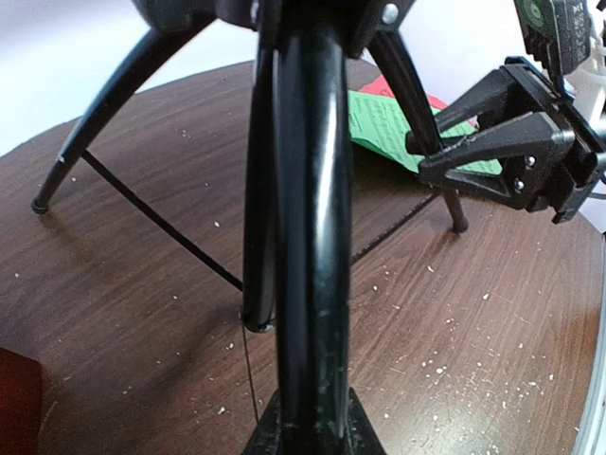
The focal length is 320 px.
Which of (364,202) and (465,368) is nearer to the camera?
(465,368)

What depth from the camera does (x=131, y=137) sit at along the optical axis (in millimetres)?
330

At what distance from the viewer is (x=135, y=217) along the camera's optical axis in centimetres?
26.4

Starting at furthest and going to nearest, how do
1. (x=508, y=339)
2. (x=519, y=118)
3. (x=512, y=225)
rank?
(x=512, y=225) → (x=508, y=339) → (x=519, y=118)

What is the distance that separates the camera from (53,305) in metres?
0.196

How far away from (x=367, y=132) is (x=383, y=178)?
8.0cm

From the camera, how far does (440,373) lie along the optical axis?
23.0 centimetres

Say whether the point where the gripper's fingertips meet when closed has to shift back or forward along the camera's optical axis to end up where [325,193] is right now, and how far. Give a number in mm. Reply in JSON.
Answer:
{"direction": "back", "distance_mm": 35}

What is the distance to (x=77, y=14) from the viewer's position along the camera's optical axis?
252 mm

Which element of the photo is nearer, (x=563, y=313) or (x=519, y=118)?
(x=519, y=118)

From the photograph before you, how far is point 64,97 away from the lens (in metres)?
0.311

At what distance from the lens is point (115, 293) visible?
217mm

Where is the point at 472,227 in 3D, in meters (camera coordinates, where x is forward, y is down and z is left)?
(0.347, -0.011, -0.192)

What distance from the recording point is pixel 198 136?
0.351 meters

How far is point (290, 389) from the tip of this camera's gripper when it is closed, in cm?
4.1

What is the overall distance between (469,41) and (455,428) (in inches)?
25.49

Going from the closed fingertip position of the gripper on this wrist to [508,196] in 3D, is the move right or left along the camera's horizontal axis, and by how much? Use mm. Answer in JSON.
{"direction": "right", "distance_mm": 119}

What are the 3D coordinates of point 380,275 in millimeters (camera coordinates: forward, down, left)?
(280, 34, -61)

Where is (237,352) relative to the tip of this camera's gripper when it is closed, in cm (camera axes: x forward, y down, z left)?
(12.0, 3.0, 5.4)

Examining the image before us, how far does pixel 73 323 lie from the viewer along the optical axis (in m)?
0.193

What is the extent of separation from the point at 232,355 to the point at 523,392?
260mm

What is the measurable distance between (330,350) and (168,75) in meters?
0.503

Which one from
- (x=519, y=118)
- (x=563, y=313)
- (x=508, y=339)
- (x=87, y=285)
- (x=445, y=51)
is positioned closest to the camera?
(x=519, y=118)

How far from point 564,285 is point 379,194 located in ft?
0.919

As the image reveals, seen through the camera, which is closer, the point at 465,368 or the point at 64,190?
the point at 465,368

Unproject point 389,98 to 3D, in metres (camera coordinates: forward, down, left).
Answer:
(0.490, -0.233, -0.130)

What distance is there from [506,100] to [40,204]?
395 mm
